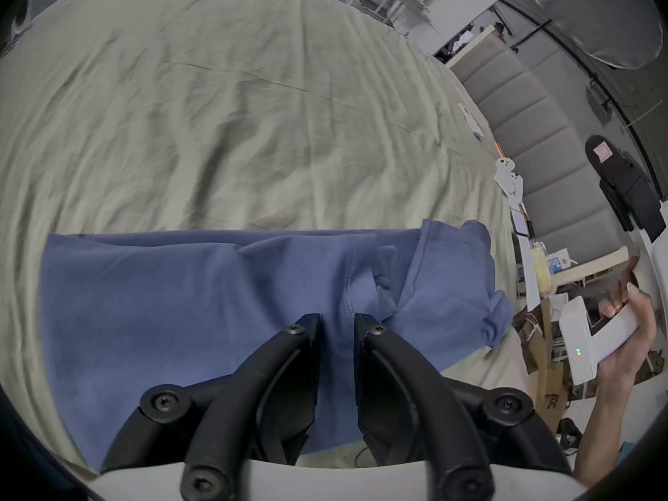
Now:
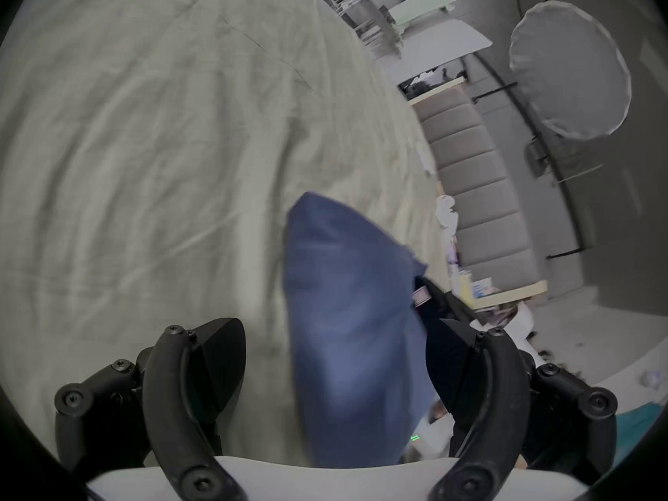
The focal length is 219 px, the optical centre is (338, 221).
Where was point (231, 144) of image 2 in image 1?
[160, 169]
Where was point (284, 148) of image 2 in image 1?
[218, 154]
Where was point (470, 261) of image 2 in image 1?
[543, 231]
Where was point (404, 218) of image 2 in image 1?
[429, 192]
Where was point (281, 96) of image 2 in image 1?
[222, 104]
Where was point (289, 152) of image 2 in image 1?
[225, 156]
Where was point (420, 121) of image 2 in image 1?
[461, 82]
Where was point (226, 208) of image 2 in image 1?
[153, 224]
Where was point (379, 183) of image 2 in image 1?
[382, 157]
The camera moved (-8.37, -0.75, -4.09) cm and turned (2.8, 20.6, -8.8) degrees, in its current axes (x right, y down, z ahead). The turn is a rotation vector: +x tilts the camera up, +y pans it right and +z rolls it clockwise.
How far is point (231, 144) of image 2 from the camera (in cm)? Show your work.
Match in image 1: (160, 169)
Lens distortion: too large to triangulate
Estimated depth ≈ 10.7 cm
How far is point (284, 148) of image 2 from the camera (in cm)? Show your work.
Match in image 1: (218, 154)
Lens distortion: too large to triangulate
Estimated depth ≈ 14.3 cm
